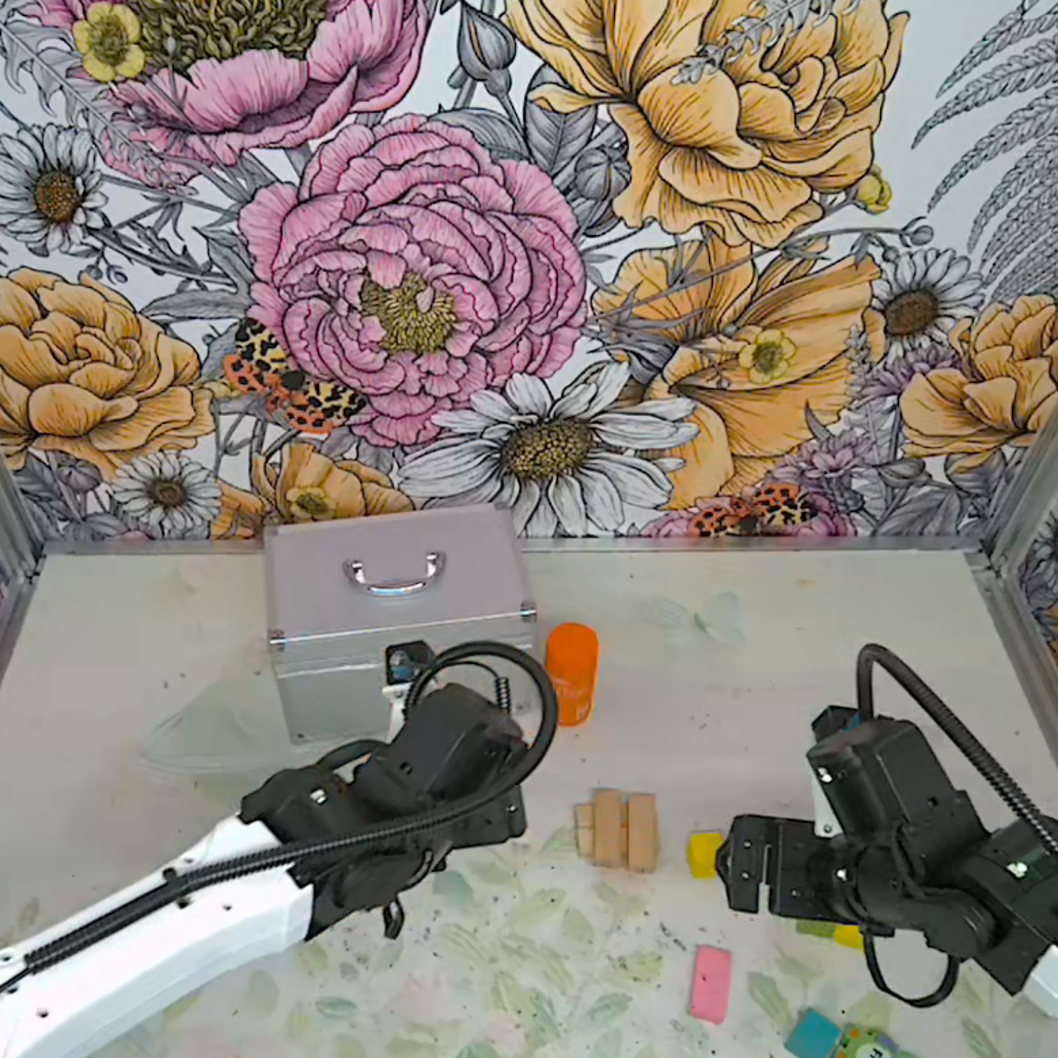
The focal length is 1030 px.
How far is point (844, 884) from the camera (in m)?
0.65
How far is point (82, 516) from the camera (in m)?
1.25
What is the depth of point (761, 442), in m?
1.17
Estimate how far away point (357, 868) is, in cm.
54.5
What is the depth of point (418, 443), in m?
1.16
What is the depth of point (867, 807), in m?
0.60
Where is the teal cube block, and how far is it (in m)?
(810, 1036), 0.866 m
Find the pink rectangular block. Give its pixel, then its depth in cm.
(710, 974), 90.7 cm
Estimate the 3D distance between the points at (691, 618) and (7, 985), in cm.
87.3
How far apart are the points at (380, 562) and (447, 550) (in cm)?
6.5
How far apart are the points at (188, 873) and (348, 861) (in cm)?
8.1
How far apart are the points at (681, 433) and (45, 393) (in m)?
0.70
